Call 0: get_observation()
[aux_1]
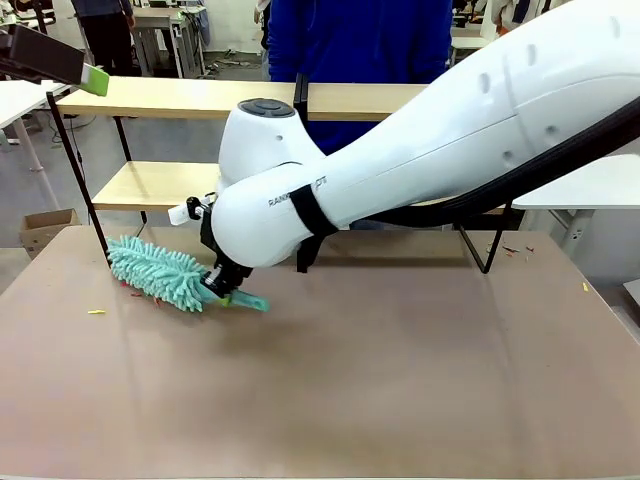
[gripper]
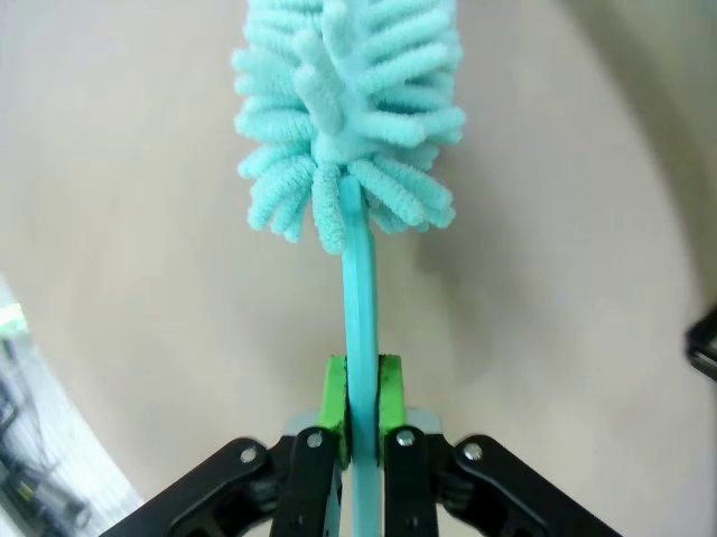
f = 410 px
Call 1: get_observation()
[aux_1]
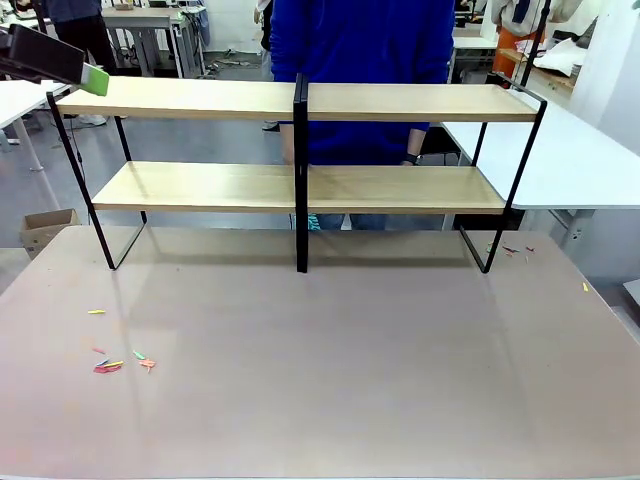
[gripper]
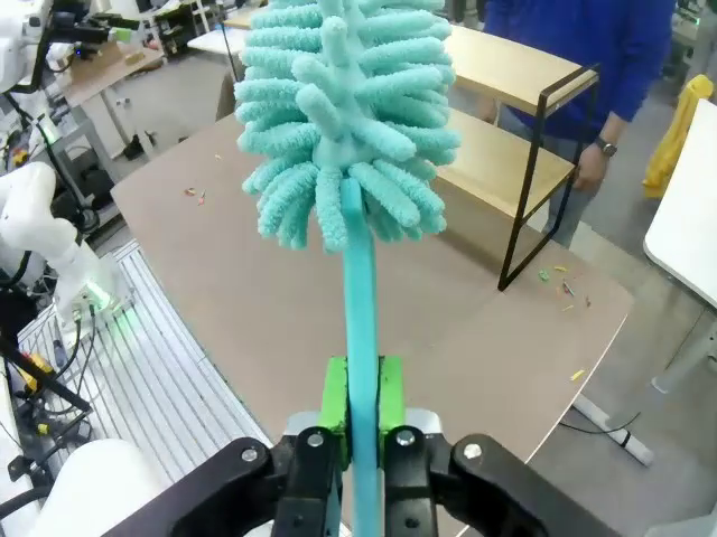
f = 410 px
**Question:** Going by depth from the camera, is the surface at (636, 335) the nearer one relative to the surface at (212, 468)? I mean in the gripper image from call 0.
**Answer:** No

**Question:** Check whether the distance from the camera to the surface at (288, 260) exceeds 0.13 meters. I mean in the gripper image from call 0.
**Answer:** Yes

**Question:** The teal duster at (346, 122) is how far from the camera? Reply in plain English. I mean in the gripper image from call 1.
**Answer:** It's about 0.11 meters away.

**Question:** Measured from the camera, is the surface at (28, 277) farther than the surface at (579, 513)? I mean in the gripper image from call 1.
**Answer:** Yes

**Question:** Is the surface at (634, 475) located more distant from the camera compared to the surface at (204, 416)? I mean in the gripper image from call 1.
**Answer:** Yes

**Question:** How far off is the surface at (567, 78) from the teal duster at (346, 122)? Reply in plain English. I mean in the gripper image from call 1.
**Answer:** Around 0.44 meters.

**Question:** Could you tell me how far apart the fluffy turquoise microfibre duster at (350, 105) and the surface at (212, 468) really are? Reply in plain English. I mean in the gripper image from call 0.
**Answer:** Close to 0.10 meters.

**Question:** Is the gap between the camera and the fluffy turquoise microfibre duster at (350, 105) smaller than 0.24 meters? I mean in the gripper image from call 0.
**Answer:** Yes

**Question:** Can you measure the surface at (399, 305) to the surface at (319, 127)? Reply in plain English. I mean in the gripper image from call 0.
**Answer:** ~0.13 meters

